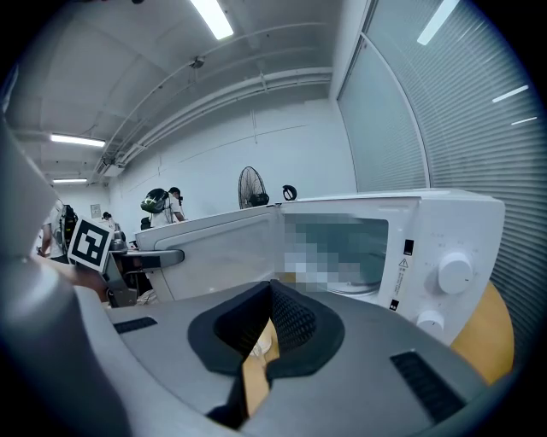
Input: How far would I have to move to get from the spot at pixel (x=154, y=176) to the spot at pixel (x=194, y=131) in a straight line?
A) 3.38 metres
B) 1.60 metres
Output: B
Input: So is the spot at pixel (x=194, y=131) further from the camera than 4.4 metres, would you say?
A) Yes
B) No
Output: B
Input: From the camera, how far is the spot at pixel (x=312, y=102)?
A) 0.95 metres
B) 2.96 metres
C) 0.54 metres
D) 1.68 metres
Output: D
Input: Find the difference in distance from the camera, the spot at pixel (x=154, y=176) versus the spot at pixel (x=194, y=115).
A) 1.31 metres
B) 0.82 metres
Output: B
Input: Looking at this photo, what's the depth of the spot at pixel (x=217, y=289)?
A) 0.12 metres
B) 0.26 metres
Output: B
